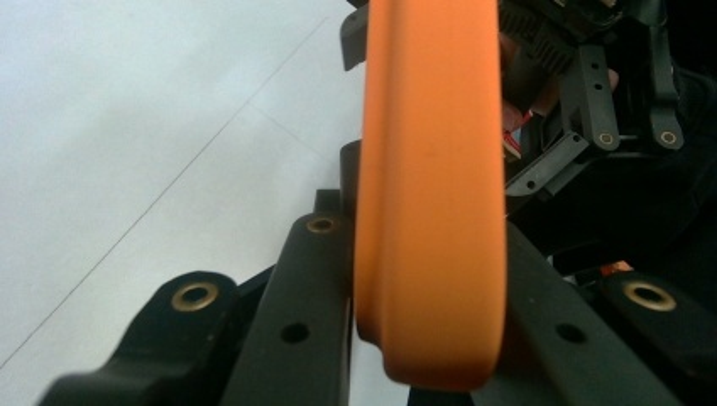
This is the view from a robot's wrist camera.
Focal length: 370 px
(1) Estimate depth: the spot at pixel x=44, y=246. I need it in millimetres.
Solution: 175 mm.
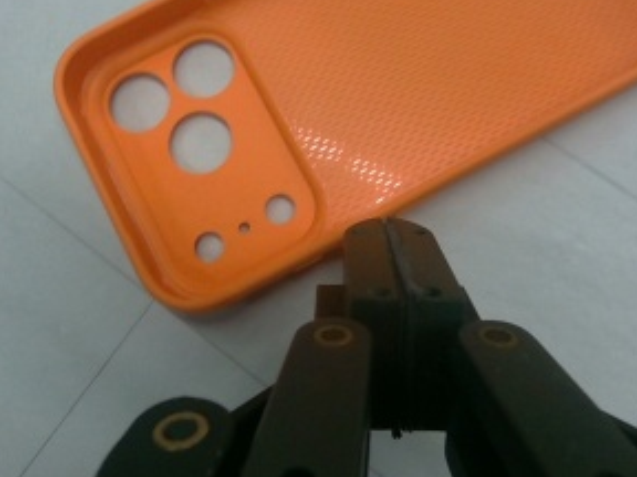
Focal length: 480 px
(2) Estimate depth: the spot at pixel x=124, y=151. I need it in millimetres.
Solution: 130 mm.
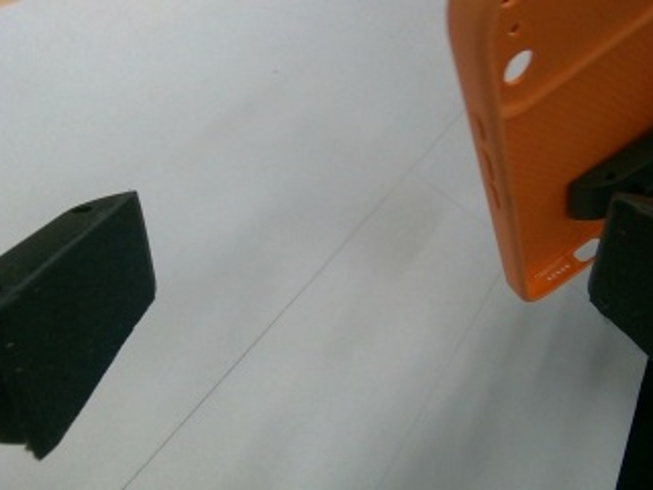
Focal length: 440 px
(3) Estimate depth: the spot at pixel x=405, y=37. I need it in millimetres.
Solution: 408 mm.
